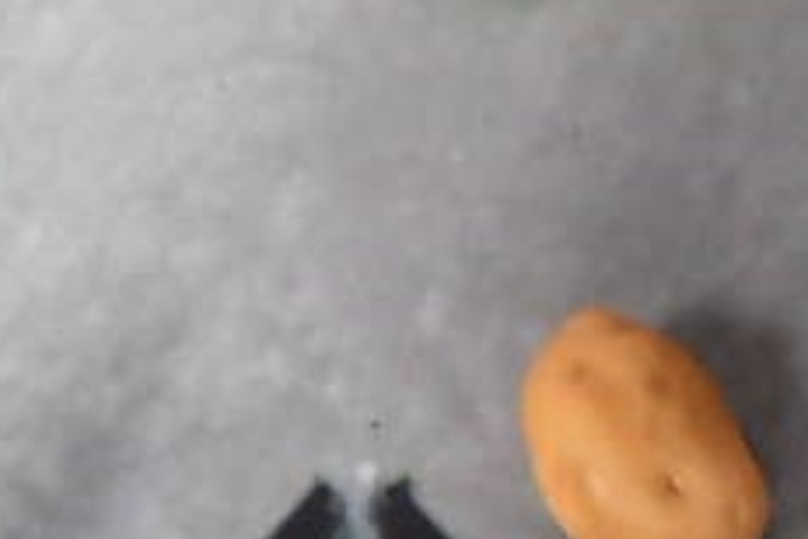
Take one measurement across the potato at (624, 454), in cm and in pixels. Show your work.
Physical size ≈ 6.2 cm
Edge pixels: (542, 496), (727, 404)
Apparent size = √((727 - 542)² + (496 - 404)²) = 207 px
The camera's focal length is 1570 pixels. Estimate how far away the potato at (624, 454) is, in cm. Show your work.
Depth = focal length × physical size / apparent size = 1570 × 6.2 / 207 = 47.0 cm
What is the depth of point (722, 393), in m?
0.488
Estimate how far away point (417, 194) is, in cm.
64.7
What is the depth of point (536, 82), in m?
0.638
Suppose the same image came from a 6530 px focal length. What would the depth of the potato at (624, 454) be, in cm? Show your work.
Depth = focal length × physical size / apparent size = 6530 × 6.2 / 207 = 195.6 cm
